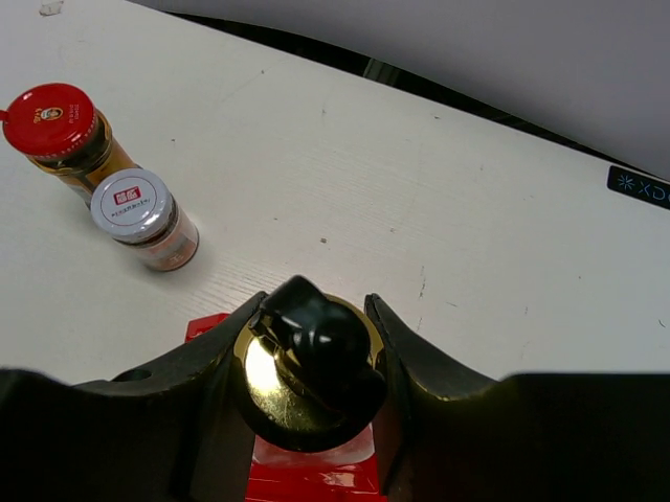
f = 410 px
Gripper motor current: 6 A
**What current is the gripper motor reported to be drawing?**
6 A

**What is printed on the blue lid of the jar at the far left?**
That lid is red, not blue; it has small yellowish markings.

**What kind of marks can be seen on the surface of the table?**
It has scattered small dark specks and scuffs.

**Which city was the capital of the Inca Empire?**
Cusco was the capital of the Inca Empire.

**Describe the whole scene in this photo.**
A black gripper holds a shiny gold, round object with a black top above a white tabletop, with something red beneath it. Two lidded jars stand close together on the left side of the table. A grey surface lies beyond the table's far edge.

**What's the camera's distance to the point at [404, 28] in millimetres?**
466

